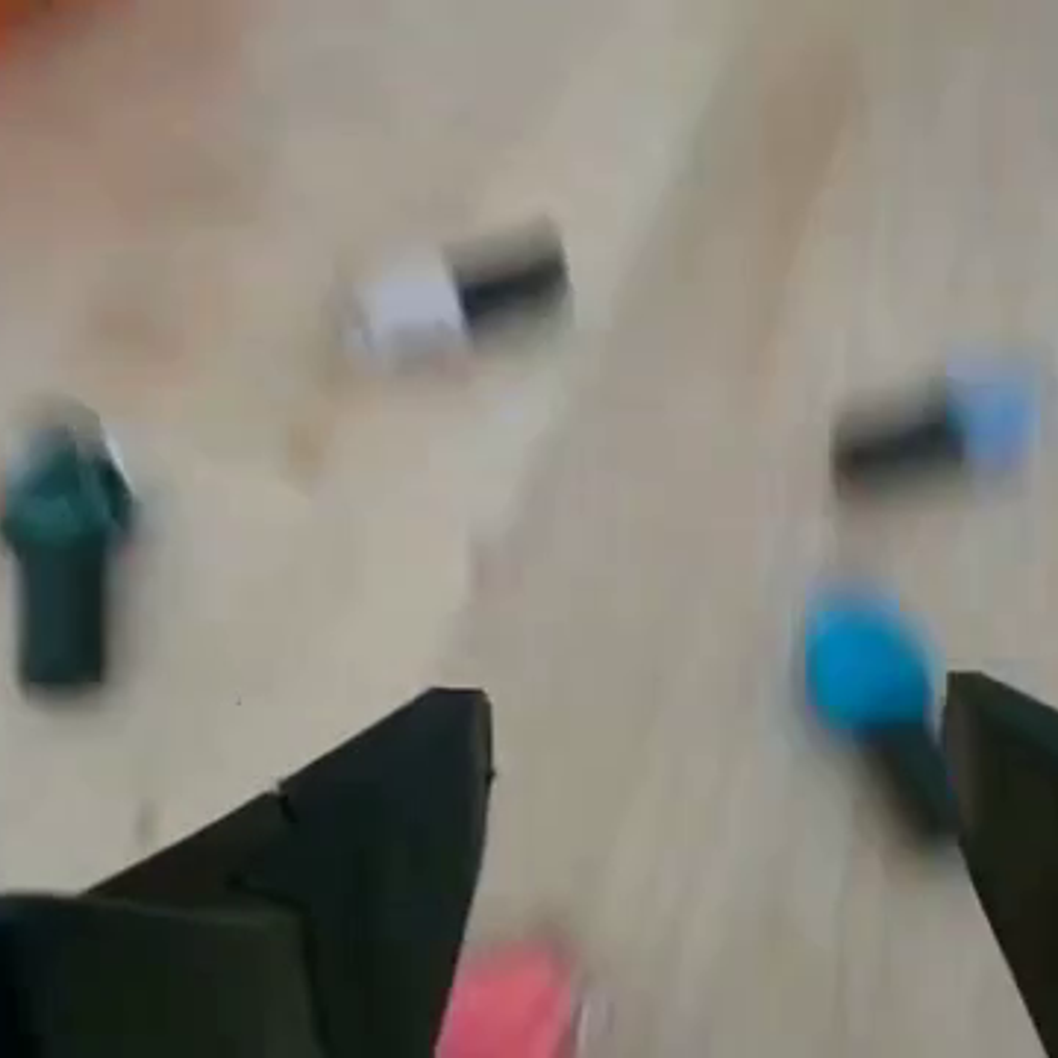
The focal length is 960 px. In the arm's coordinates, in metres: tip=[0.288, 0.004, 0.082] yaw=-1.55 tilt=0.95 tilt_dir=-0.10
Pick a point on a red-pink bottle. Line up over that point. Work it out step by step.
Red-pink bottle: at (515, 997)
Where the gripper would land: (601, 903)
Offset right in the picture ≈ -0.016 m
Offset up in the picture ≈ -0.018 m
Picture right, in the arm's axes = (cos(yaw), sin(yaw)) = (cos(-1.55), sin(-1.55)) = (0.021, -1.000)
Picture up, in the arm's axes = (-sin(yaw), cos(yaw)) = (1.000, 0.021)
Move = offset right × picture right + offset up × picture up = -0.016 × (0.021, -1.000) + (-0.018) × (1.000, 0.021) = (-0.018, 0.016) m
Target = tip + move = (0.288, 0.004) + (-0.018, 0.016) = (0.270, 0.020) m
Distance to move = √((-0.018)² + 0.016²) = 0.024 m
Already lined up (within 0.02 m)? 0.024 ≥ 0.02, so no
